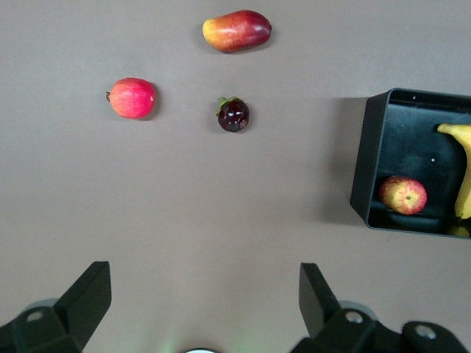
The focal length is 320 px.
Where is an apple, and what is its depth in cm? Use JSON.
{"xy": [401, 193], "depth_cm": 58.1}
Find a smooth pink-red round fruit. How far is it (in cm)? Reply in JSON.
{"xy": [131, 98], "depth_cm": 56.1}
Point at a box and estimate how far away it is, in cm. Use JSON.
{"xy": [401, 143], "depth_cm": 63.2}
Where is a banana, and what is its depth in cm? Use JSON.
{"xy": [469, 137], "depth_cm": 59.1}
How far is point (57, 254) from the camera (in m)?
0.682
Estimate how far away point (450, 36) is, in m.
0.602
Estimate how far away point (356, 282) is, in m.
0.678
